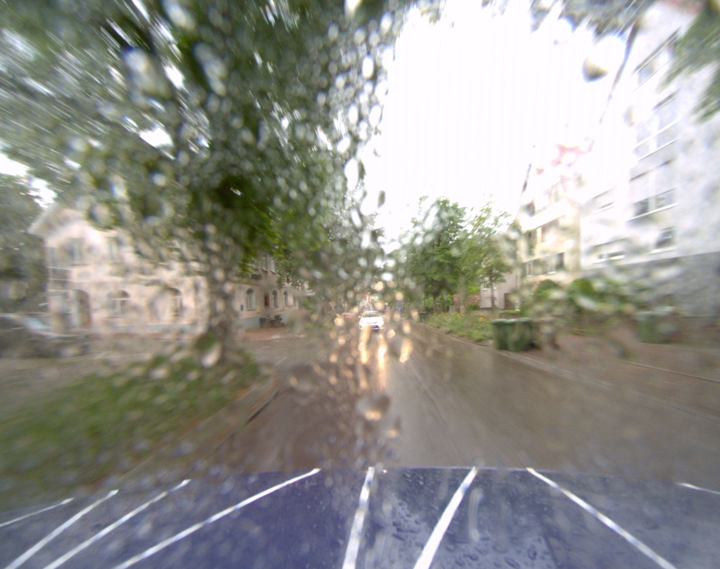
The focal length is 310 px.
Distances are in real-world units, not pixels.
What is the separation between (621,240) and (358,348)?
15.3 meters

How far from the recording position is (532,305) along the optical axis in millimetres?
20198

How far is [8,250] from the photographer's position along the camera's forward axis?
25741mm

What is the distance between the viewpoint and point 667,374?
6.43 meters

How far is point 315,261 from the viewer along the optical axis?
77.1ft

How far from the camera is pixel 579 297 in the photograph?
44.8ft

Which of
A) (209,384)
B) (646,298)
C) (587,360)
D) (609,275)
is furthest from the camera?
(609,275)

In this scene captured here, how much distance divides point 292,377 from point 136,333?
671 inches

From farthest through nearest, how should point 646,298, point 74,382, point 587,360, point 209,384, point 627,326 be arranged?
point 646,298 > point 627,326 > point 587,360 > point 74,382 > point 209,384

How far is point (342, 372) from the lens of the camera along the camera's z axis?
8.12m

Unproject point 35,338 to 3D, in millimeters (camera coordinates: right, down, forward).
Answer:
(-11627, 1985, 11457)

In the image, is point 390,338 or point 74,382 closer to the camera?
point 74,382

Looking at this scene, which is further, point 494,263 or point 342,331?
point 342,331

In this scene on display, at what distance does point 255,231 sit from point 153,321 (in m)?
18.5

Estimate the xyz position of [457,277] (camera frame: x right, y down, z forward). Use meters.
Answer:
(8.64, -0.59, 27.06)

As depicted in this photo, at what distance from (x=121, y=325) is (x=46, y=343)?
9.18m

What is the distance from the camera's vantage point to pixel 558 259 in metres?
22.3

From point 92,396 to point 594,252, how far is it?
914 inches

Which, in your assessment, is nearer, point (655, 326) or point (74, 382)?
point (74, 382)

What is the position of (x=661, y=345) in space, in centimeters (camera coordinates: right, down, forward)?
(993, 200, 958)

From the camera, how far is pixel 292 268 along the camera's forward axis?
21760mm

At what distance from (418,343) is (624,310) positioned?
8219 millimetres

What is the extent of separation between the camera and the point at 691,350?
9225 millimetres
